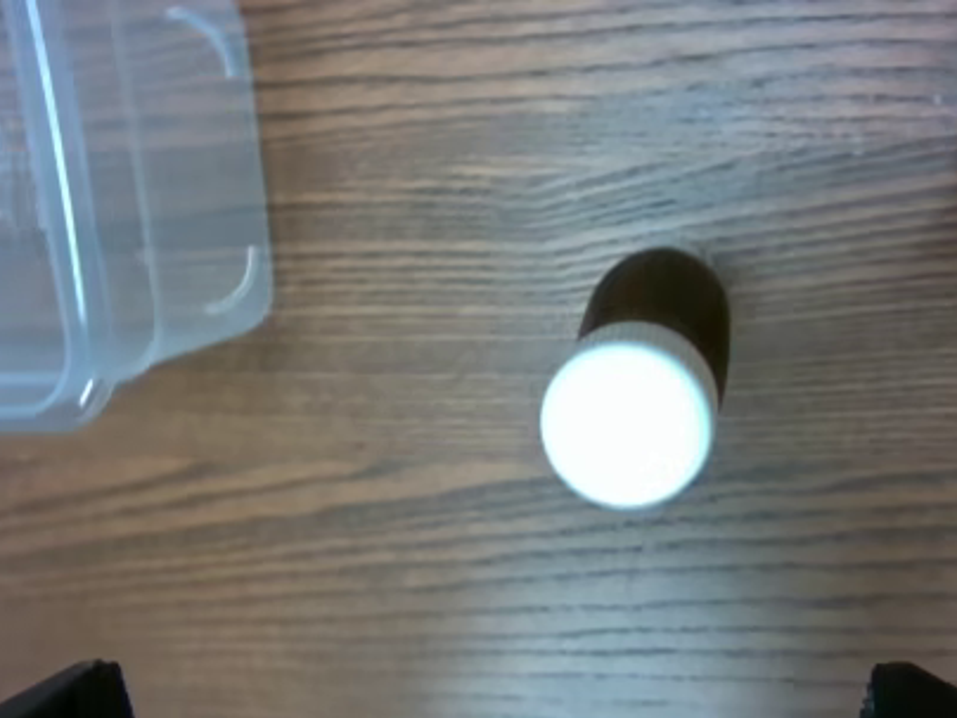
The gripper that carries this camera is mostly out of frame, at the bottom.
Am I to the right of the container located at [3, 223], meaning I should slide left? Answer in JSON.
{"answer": true}

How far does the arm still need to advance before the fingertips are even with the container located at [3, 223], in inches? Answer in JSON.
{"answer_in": 8.9}

